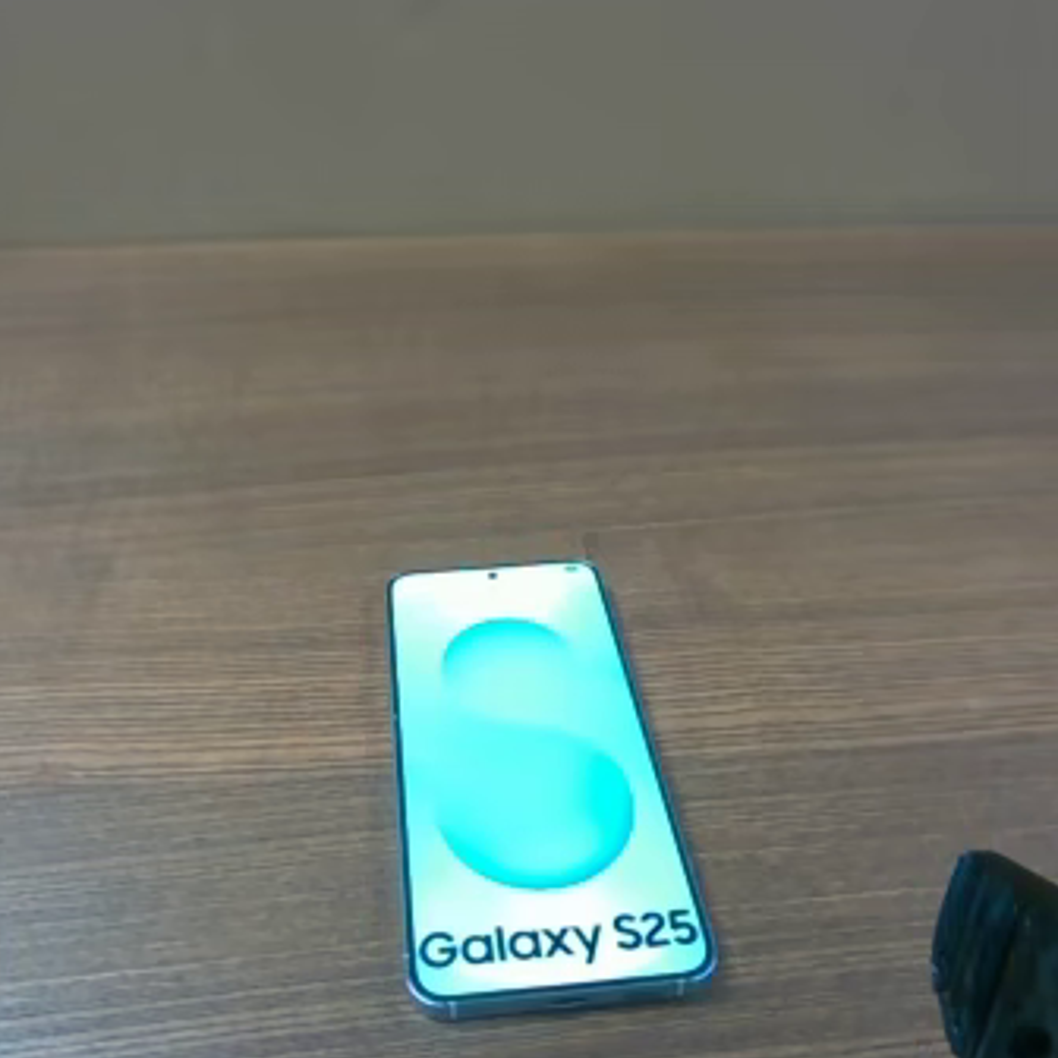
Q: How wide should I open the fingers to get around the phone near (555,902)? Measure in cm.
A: Side to side, the width of the phone near (555,902) is about 6.7 cm.
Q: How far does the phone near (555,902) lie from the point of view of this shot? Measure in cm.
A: The estimated depth of the phone near (555,902) from the camera is 23.7 cm.
